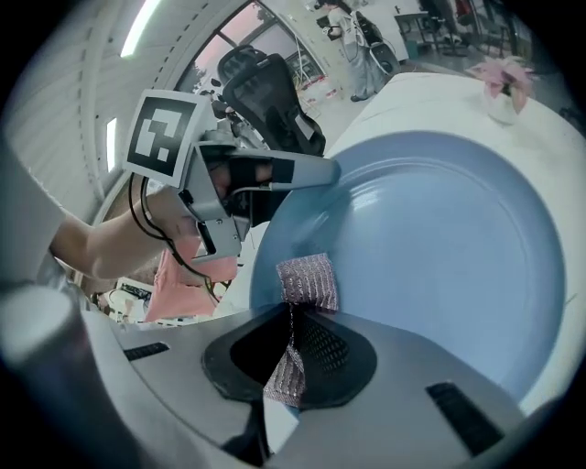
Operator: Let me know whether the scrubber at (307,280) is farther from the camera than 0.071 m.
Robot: Yes
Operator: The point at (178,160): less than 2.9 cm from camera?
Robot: No
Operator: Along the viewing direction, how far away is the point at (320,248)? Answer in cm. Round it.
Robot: 14 cm
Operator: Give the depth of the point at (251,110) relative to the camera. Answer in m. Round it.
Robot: 0.50 m
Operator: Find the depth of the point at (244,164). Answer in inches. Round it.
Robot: 4 in
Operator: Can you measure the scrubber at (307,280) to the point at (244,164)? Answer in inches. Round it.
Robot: 4 in
